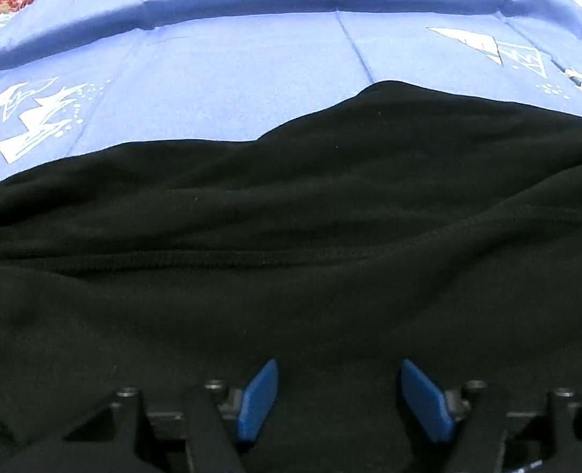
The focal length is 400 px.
| which nearer the blue bed sheet seen at (280, 66) or the black pants seen at (334, 238) | The black pants |
| which nearer the spot at pixel (57, 277) or the spot at pixel (69, 52) | The spot at pixel (57, 277) |
| which nearer the blue bedsheet seen at (249, 66) or the spot at pixel (277, 398) | The spot at pixel (277, 398) |
| which nearer the spot at pixel (241, 308) or the spot at pixel (469, 174) | The spot at pixel (241, 308) |
| the spot at pixel (344, 322) observed depth | 15.4 centimeters |
